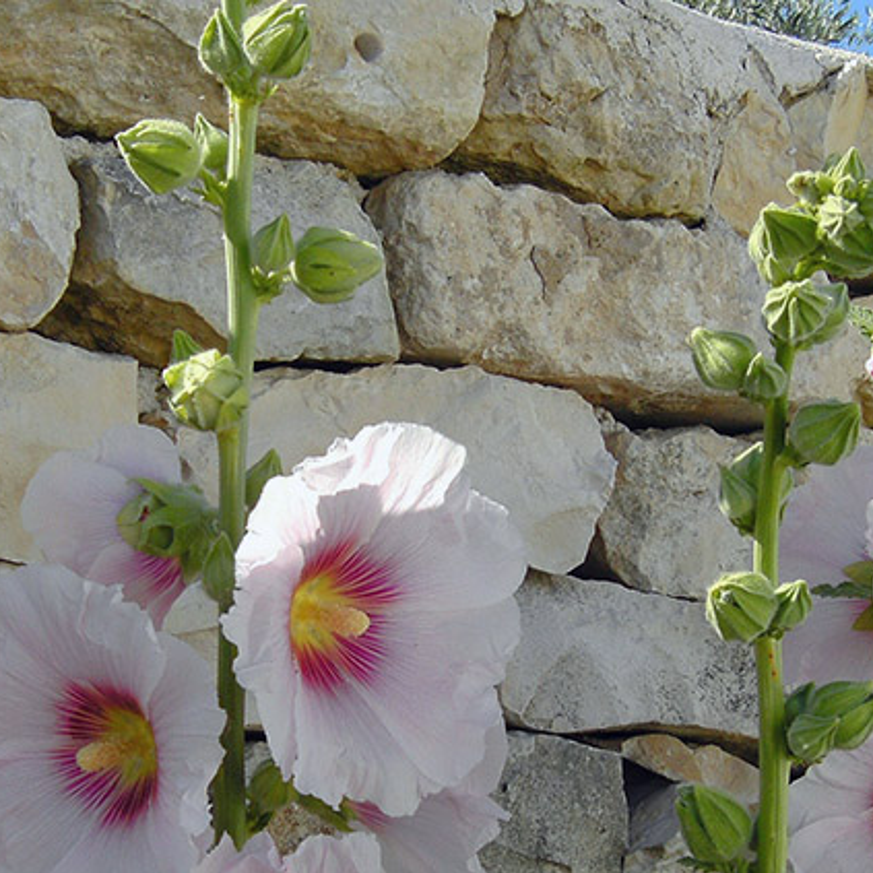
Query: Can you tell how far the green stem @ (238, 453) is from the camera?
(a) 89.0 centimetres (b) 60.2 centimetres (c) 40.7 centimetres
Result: b
